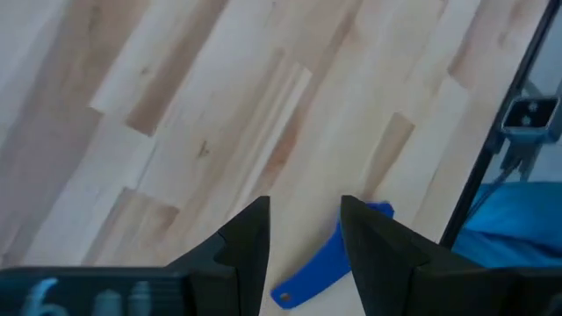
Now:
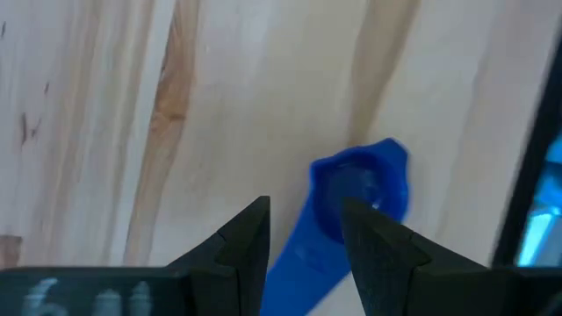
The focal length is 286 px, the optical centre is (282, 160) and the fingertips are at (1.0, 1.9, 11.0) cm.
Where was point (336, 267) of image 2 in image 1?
[339, 271]
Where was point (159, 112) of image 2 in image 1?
[273, 157]
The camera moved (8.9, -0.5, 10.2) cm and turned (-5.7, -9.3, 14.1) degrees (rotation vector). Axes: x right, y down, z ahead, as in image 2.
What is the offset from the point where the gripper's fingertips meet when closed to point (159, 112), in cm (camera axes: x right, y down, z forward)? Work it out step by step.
In image 1: (273, 157)
Lens distortion: small
Without the rotation = (273, 157) rotated by (5.7, 9.3, -14.1) degrees = (315, 125)
Shift in x = 315 - 159 = 156 px
Pixels from centre = 315 - 282 = 33 px
Depth = (focal length * move right - pixels from centre * move ahead) / shift = (286 * 8.9 - 33 * 10.2) / 156 = (2545.4 - 336.6) / 156 = 2208.8 / 156 = 14.2 cm
Right of the camera = (x - centre x) * depth / focal length = (159 - 282) * 14.2 / 286 = -6.1 cm
Down from the camera = (y - centre y) * depth / focal length = (112 - 160) * 14.2 / 286 = -2.4 cm
From the fingertips = (right, down, depth) - fingertips = (-6.1, -2.4, 14.2) - (1.0, 1.9, 11.0) = (-7.1, -4.3, 3.2) cm
Between the fingers? no
